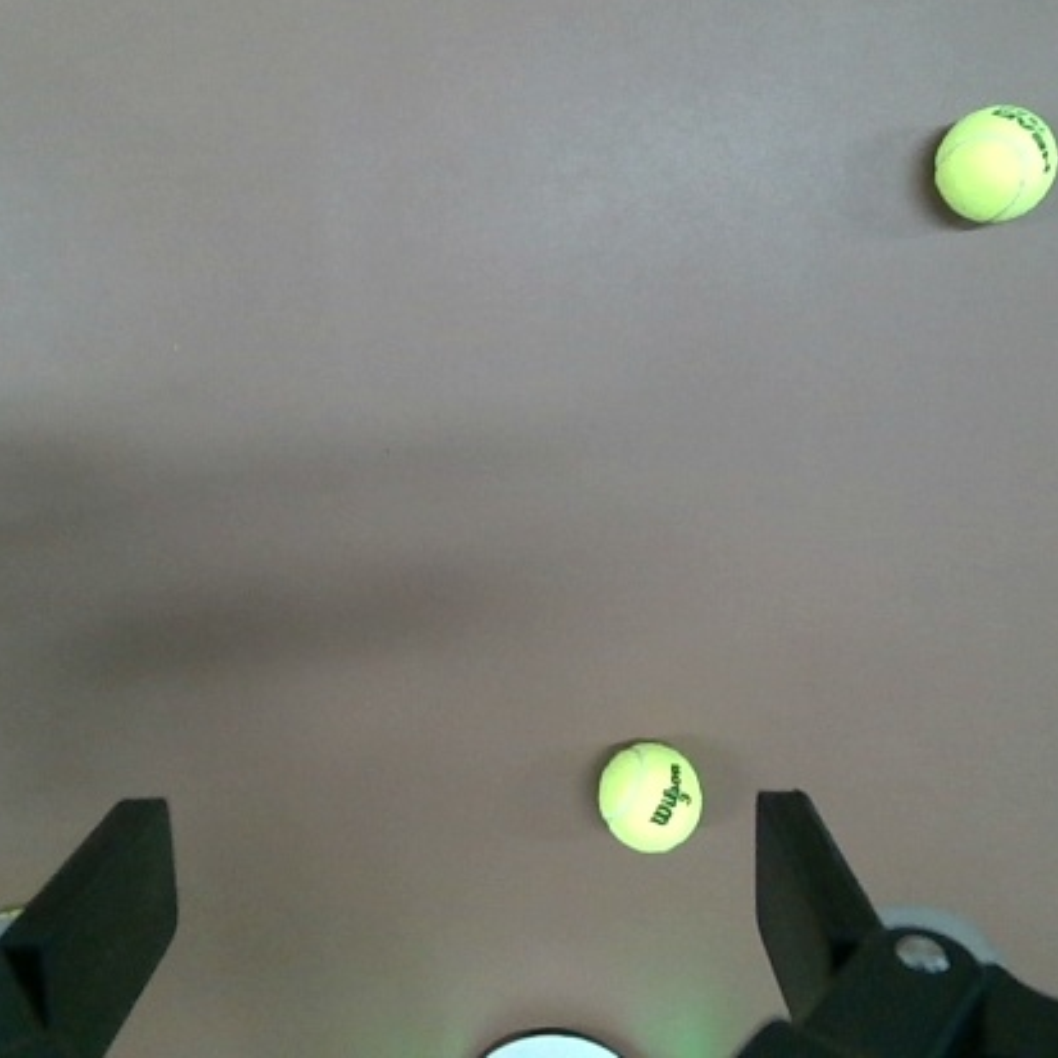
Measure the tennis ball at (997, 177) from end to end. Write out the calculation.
Physical size ≈ 6.6 cm
Edge pixels: (997, 106), (997, 221)
Size in the image = 221 - 106 = 115 px
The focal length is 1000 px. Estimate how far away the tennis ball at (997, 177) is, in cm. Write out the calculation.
Distance from the camera = focal length × physical size / size in the image = 1000 × 6.6 / 115 = 57.4 cm
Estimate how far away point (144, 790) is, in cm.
70.8
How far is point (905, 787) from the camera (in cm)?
69.7
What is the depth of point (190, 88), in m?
0.626
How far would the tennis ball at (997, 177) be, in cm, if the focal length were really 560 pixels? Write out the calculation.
Distance from the camera = focal length × physical size / size in the image = 560 × 6.6 / 115 = 32.1 cm
